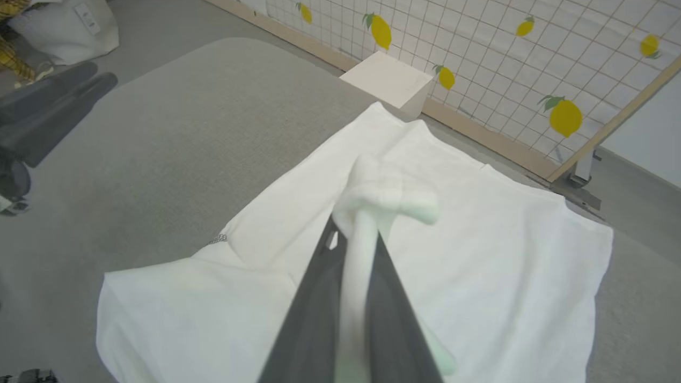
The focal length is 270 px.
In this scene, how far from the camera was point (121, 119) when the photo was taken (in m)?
0.38

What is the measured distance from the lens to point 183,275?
10.07 inches

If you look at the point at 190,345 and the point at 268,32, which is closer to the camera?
the point at 190,345

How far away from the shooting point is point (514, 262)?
274 mm

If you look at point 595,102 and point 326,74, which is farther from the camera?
point 595,102

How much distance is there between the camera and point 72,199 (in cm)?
30.5

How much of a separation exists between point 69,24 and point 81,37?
6.3cm

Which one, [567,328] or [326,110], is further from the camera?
[326,110]

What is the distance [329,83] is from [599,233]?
42.9cm

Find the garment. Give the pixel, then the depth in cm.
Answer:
[480, 256], 27.6 cm

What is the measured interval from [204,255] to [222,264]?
0.02 m

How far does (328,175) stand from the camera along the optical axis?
1.069 ft

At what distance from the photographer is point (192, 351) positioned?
224mm

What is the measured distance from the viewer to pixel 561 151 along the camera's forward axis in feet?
2.39

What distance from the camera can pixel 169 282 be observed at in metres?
0.25

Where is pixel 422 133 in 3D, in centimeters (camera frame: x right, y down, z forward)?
(11.9, -8.4, 38.2)

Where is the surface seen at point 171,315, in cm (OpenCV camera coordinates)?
(-15.4, 11.3, 23.8)

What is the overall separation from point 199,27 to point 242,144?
4.198 ft
